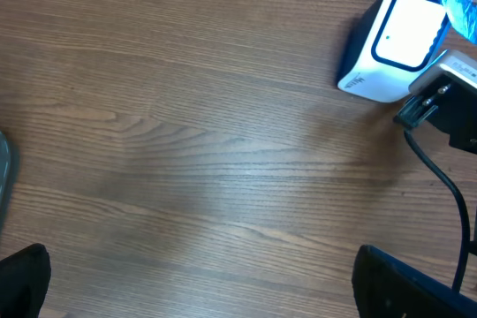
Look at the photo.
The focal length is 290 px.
Shift the hand to face the scanner at (395,44): how much over and up or down?
9.7 in to the right, 1.8 in up.
Is the gripper going to be short of the scanner at (395,44) even after moving 30 in in the direction it points? Reply YES or NO.
NO.
